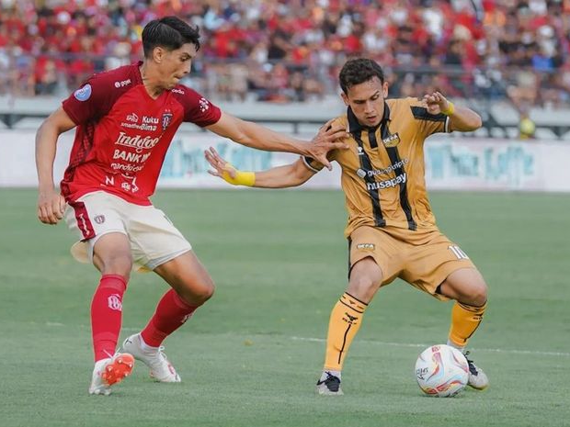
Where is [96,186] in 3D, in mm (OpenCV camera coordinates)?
(-1105, -157, 15226)

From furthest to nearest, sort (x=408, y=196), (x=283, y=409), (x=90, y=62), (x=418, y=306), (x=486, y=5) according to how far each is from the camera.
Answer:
(x=486, y=5), (x=90, y=62), (x=418, y=306), (x=408, y=196), (x=283, y=409)

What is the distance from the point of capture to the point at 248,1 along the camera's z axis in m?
64.2

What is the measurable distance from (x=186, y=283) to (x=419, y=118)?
195 centimetres

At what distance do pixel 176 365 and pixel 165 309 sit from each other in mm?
1978

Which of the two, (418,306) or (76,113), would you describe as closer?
(76,113)

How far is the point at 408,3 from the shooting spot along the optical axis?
2638 inches

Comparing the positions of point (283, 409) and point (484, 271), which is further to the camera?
point (484, 271)

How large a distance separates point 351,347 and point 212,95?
35874 millimetres

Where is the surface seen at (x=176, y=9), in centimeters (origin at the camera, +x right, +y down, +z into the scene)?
(-260, -488, 6190)

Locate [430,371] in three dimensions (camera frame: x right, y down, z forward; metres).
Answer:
(0.85, 0.93, 15.16)

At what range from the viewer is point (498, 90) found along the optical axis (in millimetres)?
59128

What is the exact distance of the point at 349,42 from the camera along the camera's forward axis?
62.9m

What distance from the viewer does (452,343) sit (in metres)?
16.6

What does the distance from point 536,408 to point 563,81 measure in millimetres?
45825

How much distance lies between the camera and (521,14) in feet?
222

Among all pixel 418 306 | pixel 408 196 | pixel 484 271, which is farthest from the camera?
pixel 484 271

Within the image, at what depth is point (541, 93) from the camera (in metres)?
59.7

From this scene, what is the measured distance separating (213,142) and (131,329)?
28.7m

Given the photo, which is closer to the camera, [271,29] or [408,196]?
[408,196]

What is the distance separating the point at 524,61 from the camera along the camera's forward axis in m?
64.7

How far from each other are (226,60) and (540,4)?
14.3m

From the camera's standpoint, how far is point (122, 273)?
571 inches
